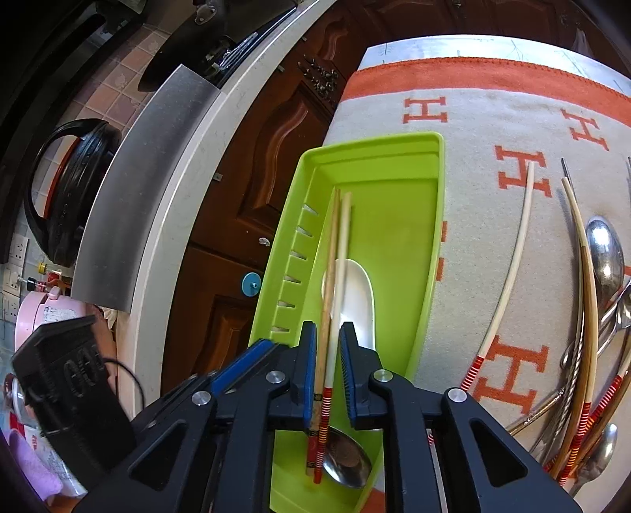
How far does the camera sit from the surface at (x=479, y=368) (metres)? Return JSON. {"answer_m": 0.122}
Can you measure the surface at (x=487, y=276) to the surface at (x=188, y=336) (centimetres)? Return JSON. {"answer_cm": 33.2}
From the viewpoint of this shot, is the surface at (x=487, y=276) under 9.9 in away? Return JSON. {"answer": true}
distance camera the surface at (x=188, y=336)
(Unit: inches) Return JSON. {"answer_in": 10.8}
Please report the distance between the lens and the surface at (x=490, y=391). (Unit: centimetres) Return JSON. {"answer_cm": 11.4}
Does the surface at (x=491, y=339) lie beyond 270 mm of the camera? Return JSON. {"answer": false}
